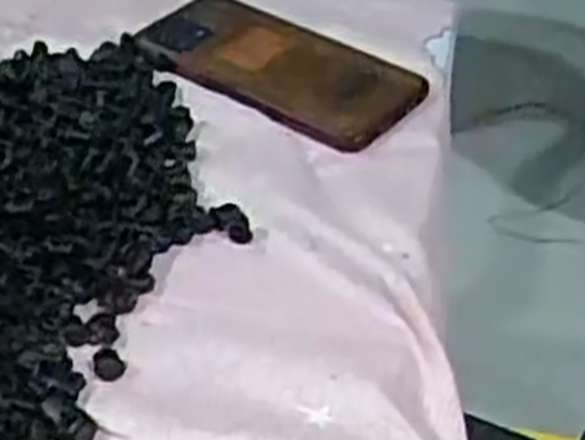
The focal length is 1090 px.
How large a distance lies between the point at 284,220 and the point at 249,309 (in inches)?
2.15

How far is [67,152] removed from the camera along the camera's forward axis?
51.5 centimetres

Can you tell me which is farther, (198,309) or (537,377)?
(537,377)

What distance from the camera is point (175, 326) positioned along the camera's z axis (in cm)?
46.8

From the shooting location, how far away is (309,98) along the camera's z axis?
0.600 m

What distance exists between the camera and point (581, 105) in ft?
4.674

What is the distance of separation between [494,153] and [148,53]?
86.6cm

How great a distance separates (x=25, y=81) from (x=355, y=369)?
0.737 feet

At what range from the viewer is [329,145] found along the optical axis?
57.4 cm

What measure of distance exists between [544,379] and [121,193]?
0.792 m

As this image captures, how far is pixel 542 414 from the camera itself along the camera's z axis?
1184mm

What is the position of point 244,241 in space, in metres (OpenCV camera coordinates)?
(-0.023, 0.010, 0.511)

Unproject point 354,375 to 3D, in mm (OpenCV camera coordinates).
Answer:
(25, 63, 443)

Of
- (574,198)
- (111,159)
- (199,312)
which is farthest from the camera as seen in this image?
(574,198)

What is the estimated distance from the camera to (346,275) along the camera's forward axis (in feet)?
1.595

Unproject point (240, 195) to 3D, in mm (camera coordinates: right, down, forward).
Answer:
(-25, -12, 525)

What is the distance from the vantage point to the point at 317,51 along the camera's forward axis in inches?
24.95

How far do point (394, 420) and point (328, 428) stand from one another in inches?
1.06

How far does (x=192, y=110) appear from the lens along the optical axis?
583 millimetres

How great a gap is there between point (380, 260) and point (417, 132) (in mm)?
112

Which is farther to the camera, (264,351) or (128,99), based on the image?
(128,99)

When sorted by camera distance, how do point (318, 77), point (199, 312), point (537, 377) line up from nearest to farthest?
point (199, 312) → point (318, 77) → point (537, 377)

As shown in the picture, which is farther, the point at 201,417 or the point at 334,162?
the point at 334,162
